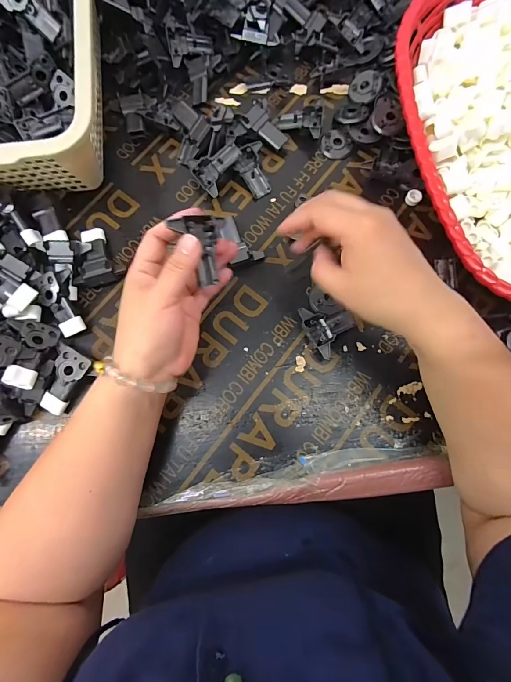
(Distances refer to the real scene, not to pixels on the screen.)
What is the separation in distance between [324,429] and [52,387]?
282 millimetres

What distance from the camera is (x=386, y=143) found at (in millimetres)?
424

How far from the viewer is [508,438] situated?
26.0 cm

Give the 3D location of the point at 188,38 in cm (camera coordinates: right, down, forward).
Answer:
(-8.5, -38.2, 42.9)

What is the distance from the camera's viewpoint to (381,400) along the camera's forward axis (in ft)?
1.183

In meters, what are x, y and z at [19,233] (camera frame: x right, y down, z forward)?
(-0.259, -0.117, 0.373)

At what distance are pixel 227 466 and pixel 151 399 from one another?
0.374 ft

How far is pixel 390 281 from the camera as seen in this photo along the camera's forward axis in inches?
9.68

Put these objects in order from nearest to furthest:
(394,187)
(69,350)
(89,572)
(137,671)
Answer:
(137,671)
(89,572)
(69,350)
(394,187)

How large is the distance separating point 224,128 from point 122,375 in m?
0.328

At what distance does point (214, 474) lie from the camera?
34.5 cm

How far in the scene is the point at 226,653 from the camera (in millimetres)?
207

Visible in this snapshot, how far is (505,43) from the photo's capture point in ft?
1.085

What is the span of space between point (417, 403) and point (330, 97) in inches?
15.78

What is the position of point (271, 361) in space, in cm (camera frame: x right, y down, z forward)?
(1.7, 2.2, 37.1)

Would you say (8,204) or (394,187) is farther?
(394,187)

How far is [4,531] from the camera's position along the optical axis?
0.269 meters

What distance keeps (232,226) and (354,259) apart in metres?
0.183

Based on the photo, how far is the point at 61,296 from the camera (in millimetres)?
354

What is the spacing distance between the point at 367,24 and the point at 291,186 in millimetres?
249

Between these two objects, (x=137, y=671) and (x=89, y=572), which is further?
(x=89, y=572)

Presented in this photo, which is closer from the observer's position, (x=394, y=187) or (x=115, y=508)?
(x=115, y=508)

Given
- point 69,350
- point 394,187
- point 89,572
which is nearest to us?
point 89,572
